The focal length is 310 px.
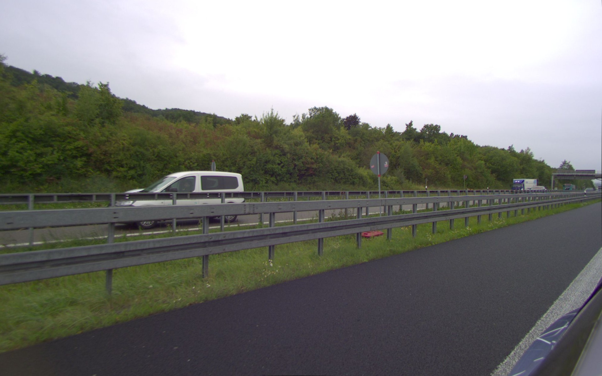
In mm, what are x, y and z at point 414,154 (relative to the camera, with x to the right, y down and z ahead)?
(27110, -6678, 71910)

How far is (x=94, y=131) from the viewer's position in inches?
728

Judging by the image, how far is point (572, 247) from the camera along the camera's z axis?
7720 millimetres

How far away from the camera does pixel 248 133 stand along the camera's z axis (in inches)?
1109

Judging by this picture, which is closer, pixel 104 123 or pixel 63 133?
pixel 63 133

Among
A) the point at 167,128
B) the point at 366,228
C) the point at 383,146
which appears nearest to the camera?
the point at 366,228

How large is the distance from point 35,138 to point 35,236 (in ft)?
48.3

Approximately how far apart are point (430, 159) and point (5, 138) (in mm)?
74080

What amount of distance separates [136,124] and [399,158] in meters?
58.6

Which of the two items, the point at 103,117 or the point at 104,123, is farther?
the point at 103,117

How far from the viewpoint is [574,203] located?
2522cm

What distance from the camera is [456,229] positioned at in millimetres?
10486

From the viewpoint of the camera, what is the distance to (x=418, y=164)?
68242mm

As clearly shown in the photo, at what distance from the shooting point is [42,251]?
5.96 meters

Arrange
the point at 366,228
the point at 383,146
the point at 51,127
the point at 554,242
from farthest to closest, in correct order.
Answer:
1. the point at 383,146
2. the point at 51,127
3. the point at 554,242
4. the point at 366,228

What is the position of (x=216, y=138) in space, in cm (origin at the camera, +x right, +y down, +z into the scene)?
(-664, -364, 2557)

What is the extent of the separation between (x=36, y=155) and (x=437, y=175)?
72.4 m

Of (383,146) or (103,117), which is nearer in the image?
(103,117)

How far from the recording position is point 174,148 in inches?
848

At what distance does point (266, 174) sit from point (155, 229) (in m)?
17.5

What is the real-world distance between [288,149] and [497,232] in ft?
63.2

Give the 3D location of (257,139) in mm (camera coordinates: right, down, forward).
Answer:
(-3296, -3618, 25839)

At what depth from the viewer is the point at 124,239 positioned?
695 centimetres
